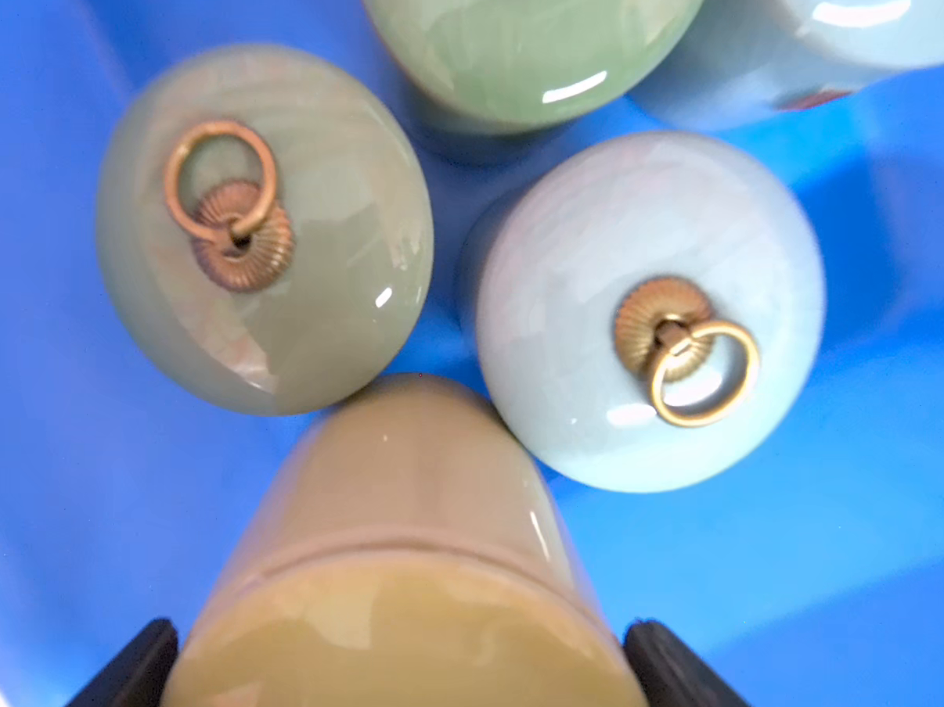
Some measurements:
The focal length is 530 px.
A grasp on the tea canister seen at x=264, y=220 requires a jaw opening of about 8 centimeters.
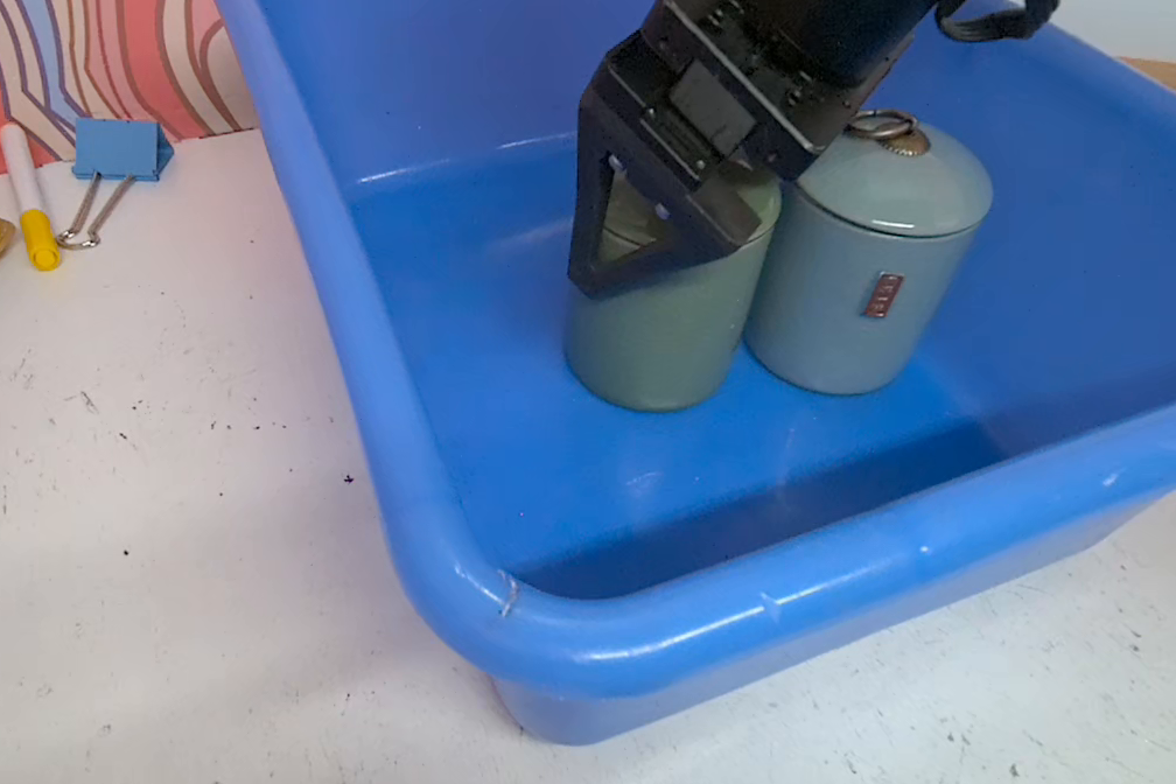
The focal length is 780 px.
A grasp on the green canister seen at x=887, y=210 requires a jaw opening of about 7 centimeters.
